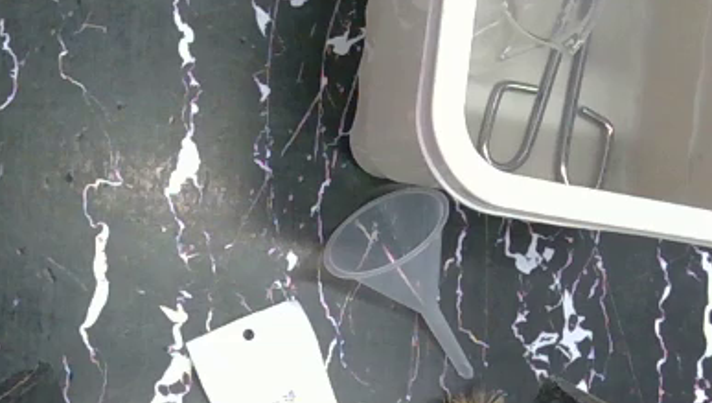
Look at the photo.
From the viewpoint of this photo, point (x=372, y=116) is 0.363 meters away.
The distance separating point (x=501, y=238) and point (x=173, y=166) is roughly 0.177 meters.
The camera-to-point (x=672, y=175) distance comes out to 0.433 meters.
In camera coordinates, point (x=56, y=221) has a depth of 0.351 meters.
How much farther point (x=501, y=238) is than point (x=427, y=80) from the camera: 0.171 meters.
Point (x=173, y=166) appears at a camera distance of 0.372 meters.
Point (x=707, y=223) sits 0.297 meters from the camera.
